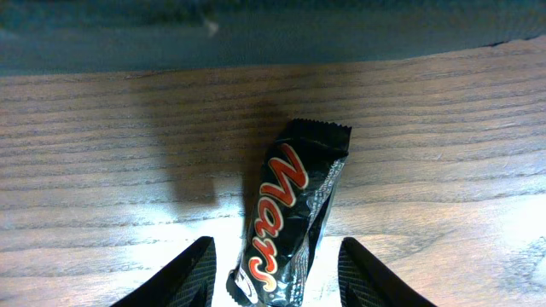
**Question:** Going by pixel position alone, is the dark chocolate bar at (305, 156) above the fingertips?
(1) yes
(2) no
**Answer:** 1

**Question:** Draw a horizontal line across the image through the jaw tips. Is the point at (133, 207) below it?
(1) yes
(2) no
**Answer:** 2

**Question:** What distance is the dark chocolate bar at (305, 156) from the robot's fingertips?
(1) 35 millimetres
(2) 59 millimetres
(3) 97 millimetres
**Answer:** 1

